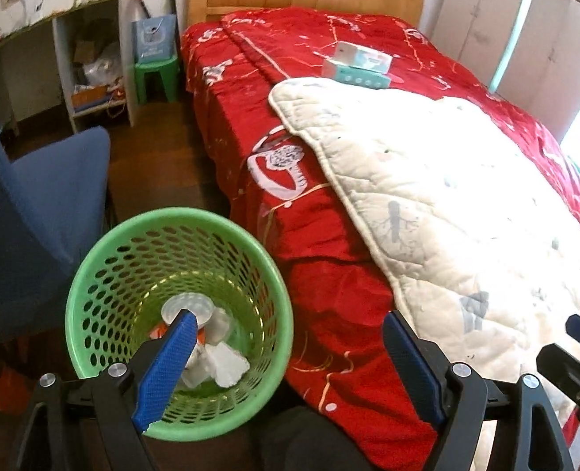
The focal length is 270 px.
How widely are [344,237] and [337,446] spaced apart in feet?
0.766

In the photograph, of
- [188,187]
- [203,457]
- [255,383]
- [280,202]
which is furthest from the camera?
[188,187]

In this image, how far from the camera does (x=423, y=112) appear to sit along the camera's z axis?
1.725ft

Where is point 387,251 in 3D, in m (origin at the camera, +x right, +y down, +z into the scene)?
(0.101, 0.016, 0.270)

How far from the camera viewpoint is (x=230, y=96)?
1.946 ft

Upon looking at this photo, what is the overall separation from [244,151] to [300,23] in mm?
1111

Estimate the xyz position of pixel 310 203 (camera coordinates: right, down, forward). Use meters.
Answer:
(0.027, -0.042, 0.363)

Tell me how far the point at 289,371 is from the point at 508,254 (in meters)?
0.326

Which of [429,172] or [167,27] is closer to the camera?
[429,172]

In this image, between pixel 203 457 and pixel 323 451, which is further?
pixel 203 457

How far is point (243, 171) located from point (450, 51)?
7.838ft

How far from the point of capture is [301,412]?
245 millimetres

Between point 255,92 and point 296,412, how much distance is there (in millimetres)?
628

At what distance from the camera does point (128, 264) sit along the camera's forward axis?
1.081 feet

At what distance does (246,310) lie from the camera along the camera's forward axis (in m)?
0.471

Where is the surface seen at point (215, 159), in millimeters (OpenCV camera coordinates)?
(-214, -219, 739)

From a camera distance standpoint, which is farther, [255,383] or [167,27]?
[167,27]

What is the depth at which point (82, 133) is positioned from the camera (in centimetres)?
44.8

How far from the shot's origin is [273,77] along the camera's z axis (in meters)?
0.572

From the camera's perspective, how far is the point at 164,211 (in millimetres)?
316

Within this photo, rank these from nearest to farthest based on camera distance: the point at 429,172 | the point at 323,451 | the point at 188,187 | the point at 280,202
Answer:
the point at 323,451
the point at 429,172
the point at 280,202
the point at 188,187

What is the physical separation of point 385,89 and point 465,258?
537 millimetres

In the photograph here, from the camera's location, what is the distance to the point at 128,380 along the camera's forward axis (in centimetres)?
6.4
